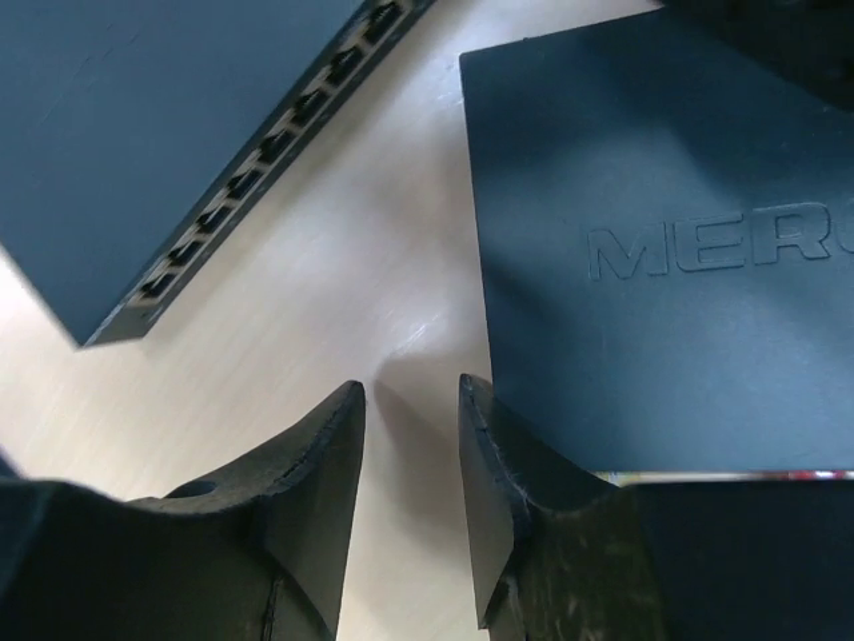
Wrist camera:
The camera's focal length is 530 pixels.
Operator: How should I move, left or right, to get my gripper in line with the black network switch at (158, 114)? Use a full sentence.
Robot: Relative to the gripper, the black network switch at (158, 114) is on the left.
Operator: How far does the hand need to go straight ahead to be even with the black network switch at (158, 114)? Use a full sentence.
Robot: Depth-wise, along the approach, the black network switch at (158, 114) lies in front of the fingers by 5.3 cm.
